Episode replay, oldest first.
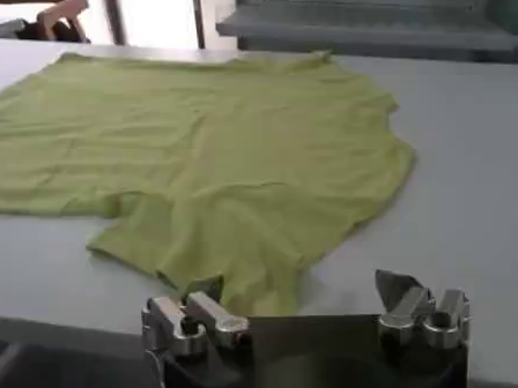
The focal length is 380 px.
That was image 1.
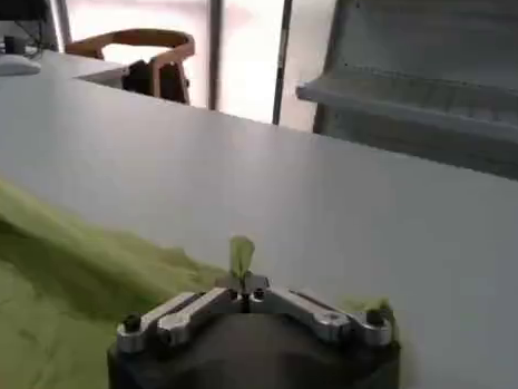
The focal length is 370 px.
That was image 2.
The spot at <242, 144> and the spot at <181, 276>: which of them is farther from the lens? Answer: I think the spot at <242, 144>.
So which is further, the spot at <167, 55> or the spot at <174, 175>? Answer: The spot at <167, 55>, I'd say.
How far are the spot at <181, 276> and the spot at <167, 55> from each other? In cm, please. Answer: They're about 153 centimetres apart.
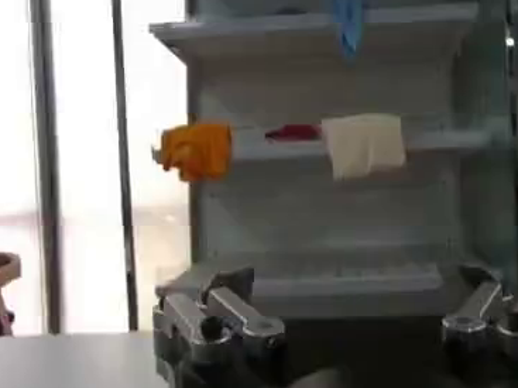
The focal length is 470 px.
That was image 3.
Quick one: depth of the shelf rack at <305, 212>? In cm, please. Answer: Maybe 158 centimetres.
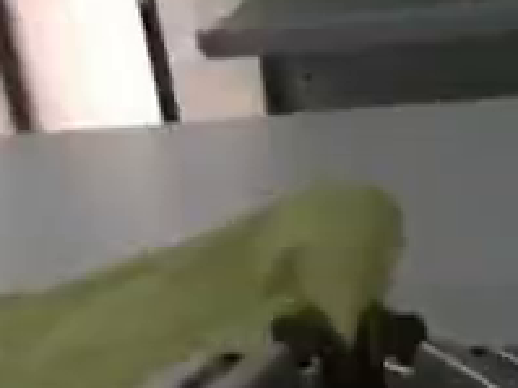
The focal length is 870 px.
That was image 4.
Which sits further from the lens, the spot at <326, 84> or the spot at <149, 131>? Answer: The spot at <326, 84> is farther.
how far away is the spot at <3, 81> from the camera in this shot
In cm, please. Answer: Looks like 196 centimetres.
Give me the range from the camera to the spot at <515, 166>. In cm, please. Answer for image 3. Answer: Around 101 centimetres.
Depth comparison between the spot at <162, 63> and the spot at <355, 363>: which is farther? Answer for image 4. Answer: the spot at <162, 63>
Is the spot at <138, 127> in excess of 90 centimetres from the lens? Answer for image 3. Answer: yes
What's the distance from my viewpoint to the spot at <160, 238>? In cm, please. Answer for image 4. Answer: About 43 centimetres from the camera.
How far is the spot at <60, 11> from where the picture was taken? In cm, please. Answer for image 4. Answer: Somewhere near 186 centimetres.
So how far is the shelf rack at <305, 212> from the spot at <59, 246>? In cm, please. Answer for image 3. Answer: My estimate is 106 centimetres.
